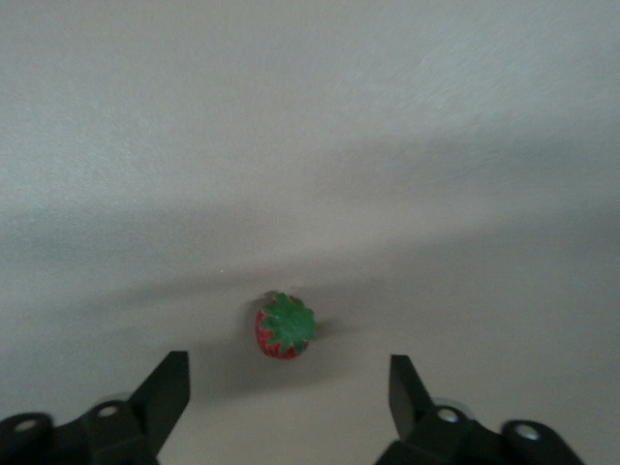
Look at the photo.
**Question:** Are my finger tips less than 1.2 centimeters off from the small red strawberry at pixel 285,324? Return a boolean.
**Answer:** false

